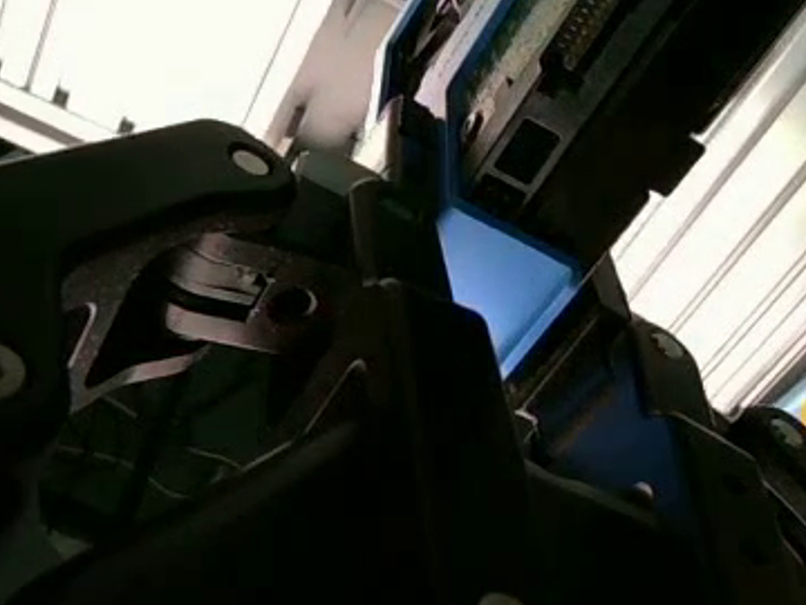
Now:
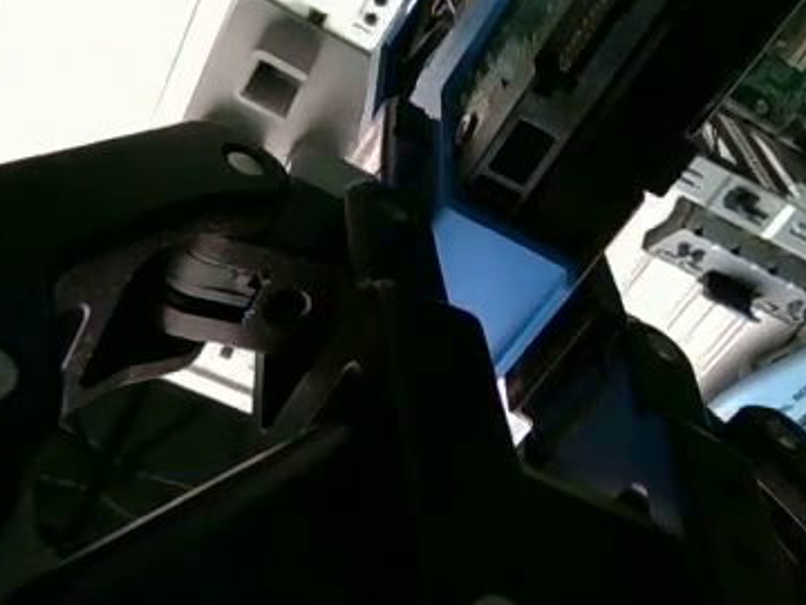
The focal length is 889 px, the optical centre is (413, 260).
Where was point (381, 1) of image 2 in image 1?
out of view
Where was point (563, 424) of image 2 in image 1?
moved
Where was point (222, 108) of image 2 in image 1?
out of view
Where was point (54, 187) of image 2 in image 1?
on the gripper
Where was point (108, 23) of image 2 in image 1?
out of view
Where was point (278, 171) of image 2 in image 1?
on the gripper
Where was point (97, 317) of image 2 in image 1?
on the gripper
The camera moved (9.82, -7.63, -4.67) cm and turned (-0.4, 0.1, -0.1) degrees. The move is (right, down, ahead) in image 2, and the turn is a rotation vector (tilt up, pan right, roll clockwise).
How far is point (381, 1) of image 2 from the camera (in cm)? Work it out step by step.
Same point in image 1: out of view, so can't triangulate
Depth ~ 29.1 cm
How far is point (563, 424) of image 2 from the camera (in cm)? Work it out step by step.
Same point in image 1: it moved, so can't triangulate
Depth ~ 12.8 cm
